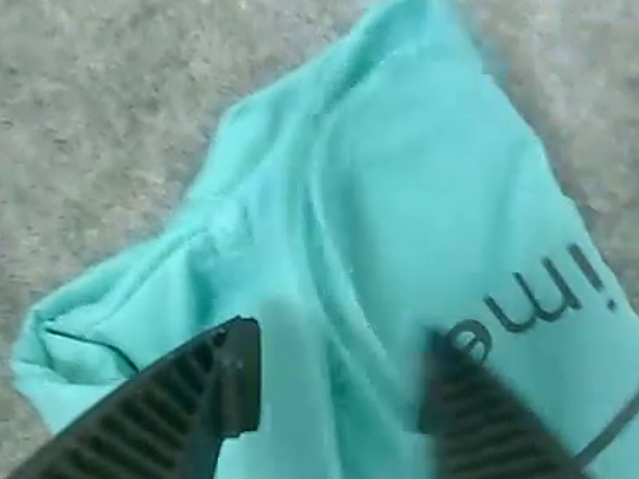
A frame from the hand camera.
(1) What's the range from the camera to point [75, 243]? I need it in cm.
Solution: 16.8 centimeters
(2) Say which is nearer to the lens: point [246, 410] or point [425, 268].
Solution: point [246, 410]
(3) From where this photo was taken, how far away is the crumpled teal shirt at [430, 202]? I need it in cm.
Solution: 15.2 centimeters
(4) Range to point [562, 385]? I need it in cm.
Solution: 15.2 centimeters
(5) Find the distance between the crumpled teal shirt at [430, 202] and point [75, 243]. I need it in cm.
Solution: 8.0 centimeters
